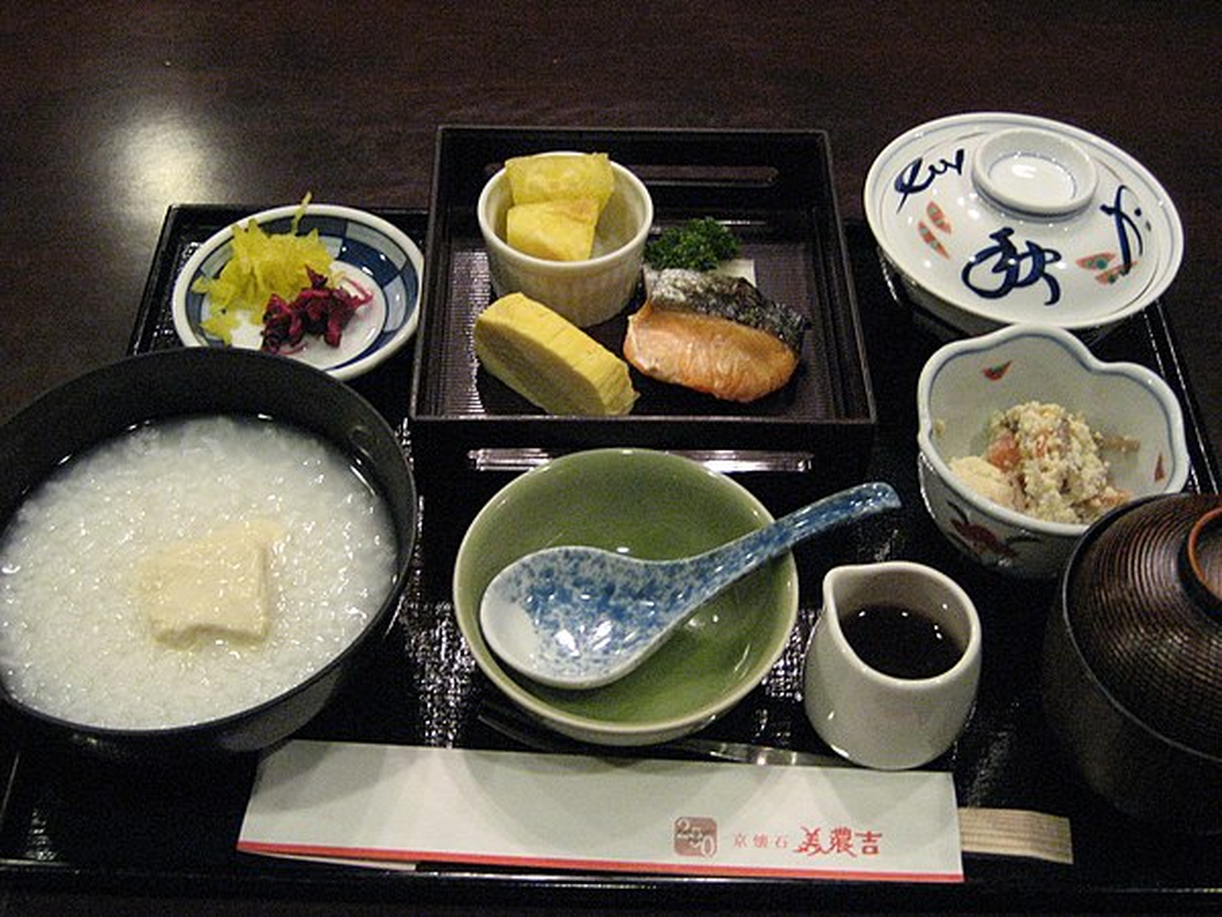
Operator: What's the distance between the grilled salmon fillet at 713,337 and the blue and white ceramic spoon at 634,594?
Options: 0.065 m | 0.109 m | 0.181 m | 0.039 m
Robot: 0.109 m
Operator: Say whether the blue and white ceramic spoon at 634,594 is located less than 0.3 m from the camera that shot this.
Options: Yes | No
Robot: No
Operator: Range to the white oval plate at 351,257?
Options: 0.315 m | 0.146 m | 0.677 m
Robot: 0.677 m
Operator: Looking at this photo, what's the depth of the green ceramic bowl at 642,530?
Options: 0.582 m | 2.652 m | 1.242 m | 5.662 m
Robot: 0.582 m
Operator: What's the camera's distance to the ceramic lid at 1025,219?
Options: 0.304 m | 0.147 m | 0.627 m
Robot: 0.627 m
